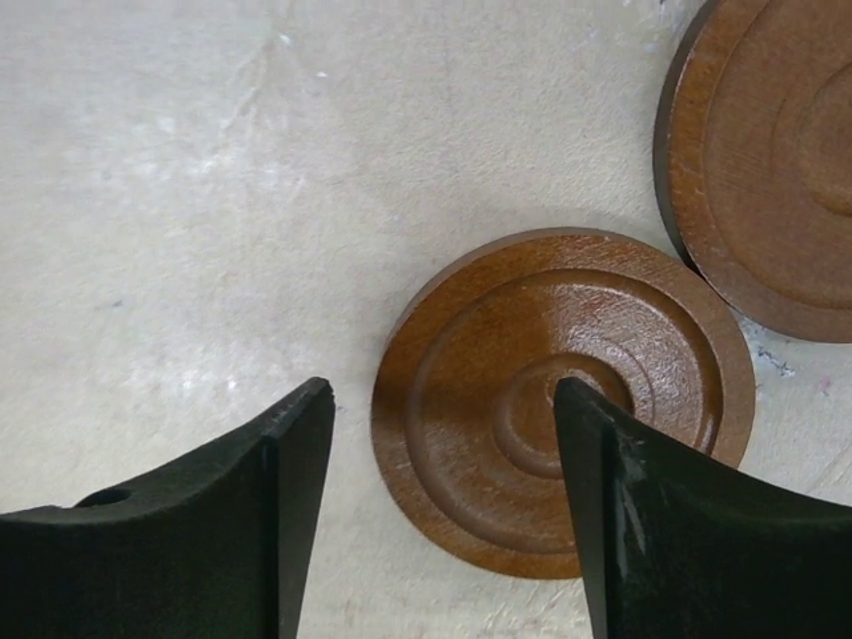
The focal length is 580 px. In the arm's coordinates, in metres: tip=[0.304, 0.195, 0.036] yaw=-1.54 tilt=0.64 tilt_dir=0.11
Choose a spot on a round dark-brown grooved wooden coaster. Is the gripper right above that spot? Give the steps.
Round dark-brown grooved wooden coaster: pixel (566, 302)
Where the gripper would land: (447, 372)
Offset right in the picture ≈ 0.033 m
Offset up in the picture ≈ 0.020 m
Picture right, in the arm's axes = (cos(yaw), sin(yaw)) = (cos(-1.54), sin(-1.54)) = (0.031, -1.000)
Picture up, in the arm's axes = (-sin(yaw), cos(yaw)) = (1.000, 0.031)
Move = offset right × picture right + offset up × picture up = 0.033 × (0.031, -1.000) + 0.020 × (1.000, 0.031) = (0.021, -0.032) m
Goal = tip + move = (0.304, 0.195) + (0.021, -0.032) = (0.325, 0.163) m
Length of the move = √(0.021² + (-0.032)²) = 0.038 m
Lined up (within 0.02 m)? 0.038 ≥ 0.02, so no
